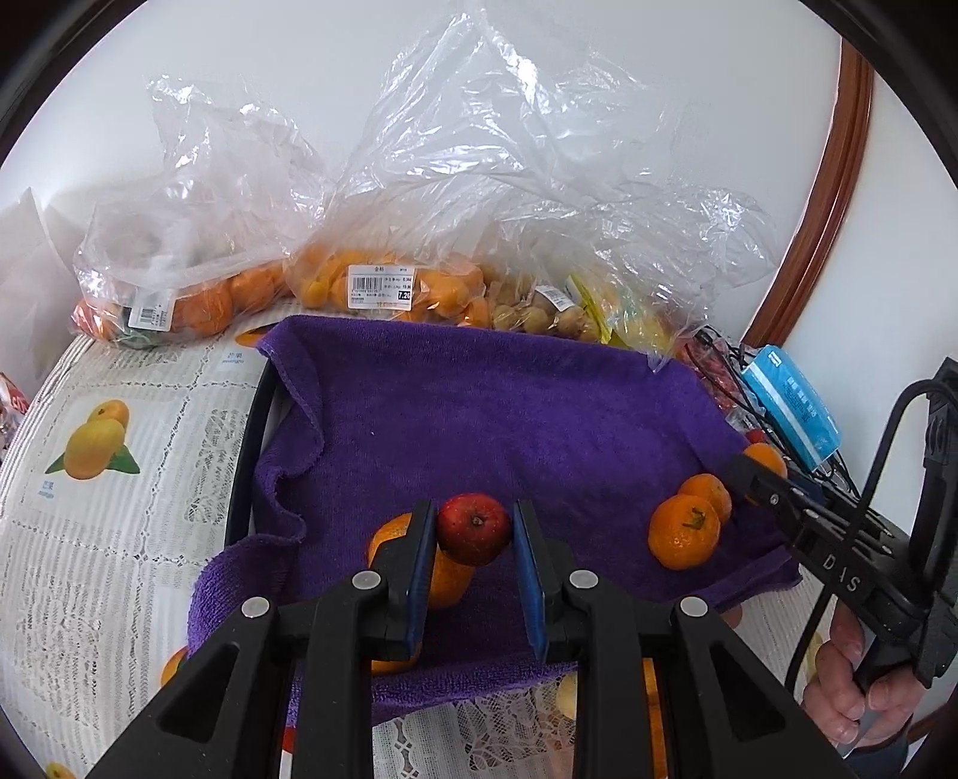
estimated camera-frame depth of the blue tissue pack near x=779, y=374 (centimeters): 32.0
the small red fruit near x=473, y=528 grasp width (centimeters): 2.3
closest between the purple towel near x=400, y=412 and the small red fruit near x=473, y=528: small red fruit
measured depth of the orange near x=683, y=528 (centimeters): 16.6
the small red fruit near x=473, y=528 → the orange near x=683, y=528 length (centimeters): 12.8
